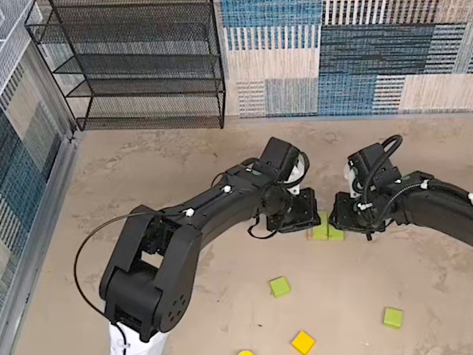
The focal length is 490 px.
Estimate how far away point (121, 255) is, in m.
0.577
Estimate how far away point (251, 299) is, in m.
0.942
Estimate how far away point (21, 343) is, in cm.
90.8
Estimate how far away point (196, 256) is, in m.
0.576
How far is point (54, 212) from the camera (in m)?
1.092
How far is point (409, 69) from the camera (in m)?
1.167
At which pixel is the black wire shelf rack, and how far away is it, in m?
(123, 57), 1.126 m
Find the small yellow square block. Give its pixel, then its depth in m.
(303, 342), 0.872 m
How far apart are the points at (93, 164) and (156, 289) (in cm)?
67.9
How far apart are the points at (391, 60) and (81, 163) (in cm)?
76.8
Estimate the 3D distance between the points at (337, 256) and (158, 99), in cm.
59.0
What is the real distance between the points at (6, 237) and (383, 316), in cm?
76.9
